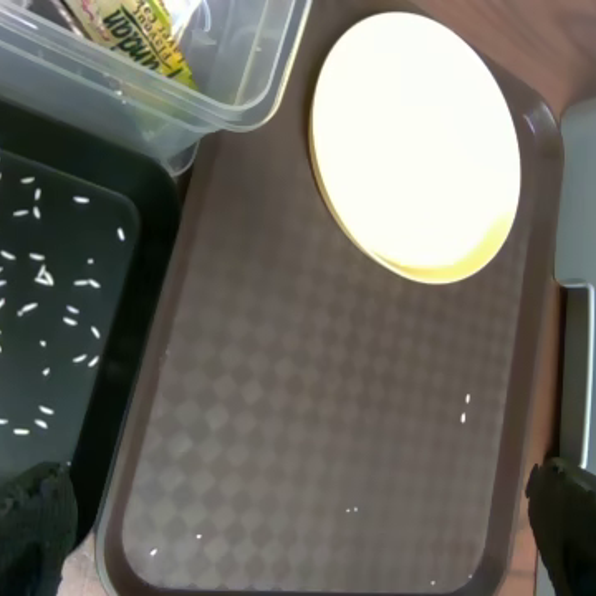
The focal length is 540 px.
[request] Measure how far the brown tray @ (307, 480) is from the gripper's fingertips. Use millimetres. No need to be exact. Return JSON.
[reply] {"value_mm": 246}
